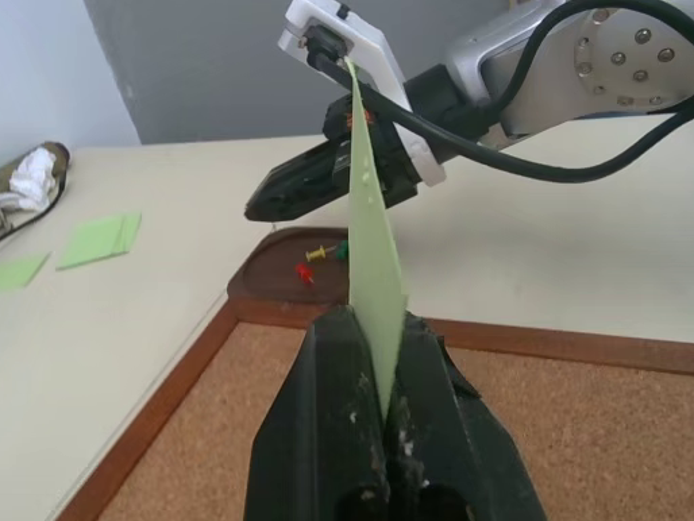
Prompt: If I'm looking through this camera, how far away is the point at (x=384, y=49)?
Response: about 25.7 centimeters

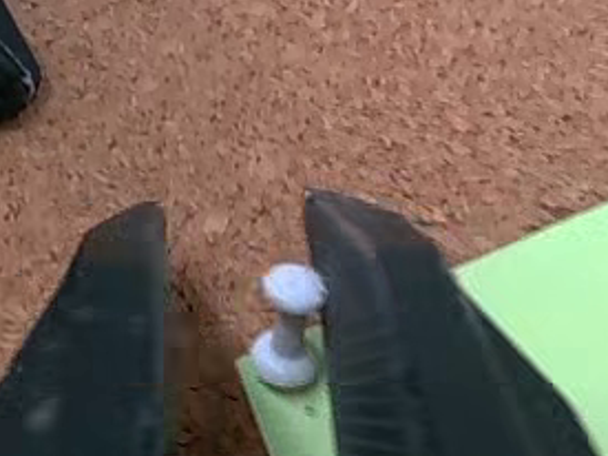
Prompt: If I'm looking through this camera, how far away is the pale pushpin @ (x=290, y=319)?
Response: about 9.2 centimeters

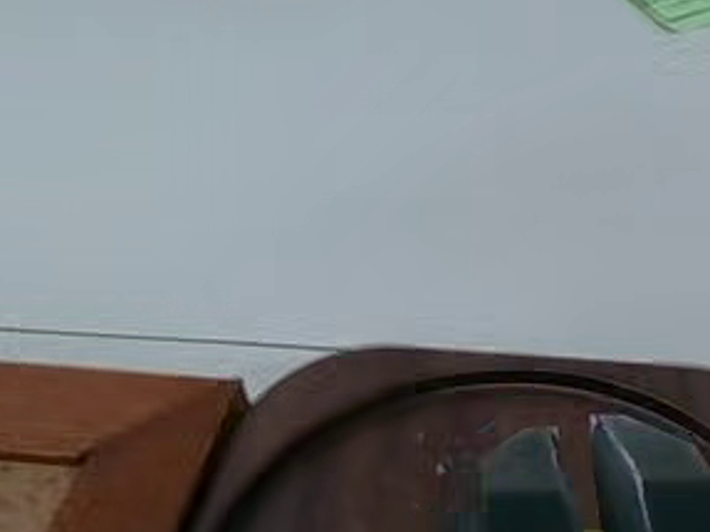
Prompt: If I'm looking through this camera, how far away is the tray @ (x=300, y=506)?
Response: about 14.5 centimeters

